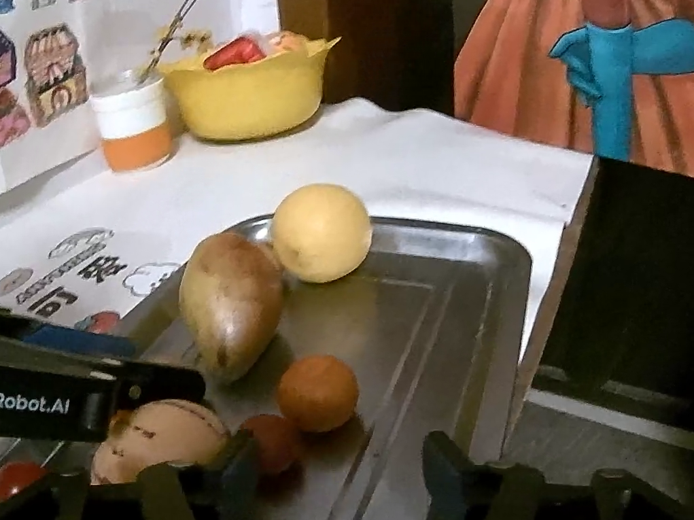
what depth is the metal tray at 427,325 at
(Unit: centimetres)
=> 25.7
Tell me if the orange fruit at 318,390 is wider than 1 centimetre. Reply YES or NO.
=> YES
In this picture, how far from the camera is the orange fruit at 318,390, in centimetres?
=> 19.5
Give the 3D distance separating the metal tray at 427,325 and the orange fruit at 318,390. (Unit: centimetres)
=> 8.6
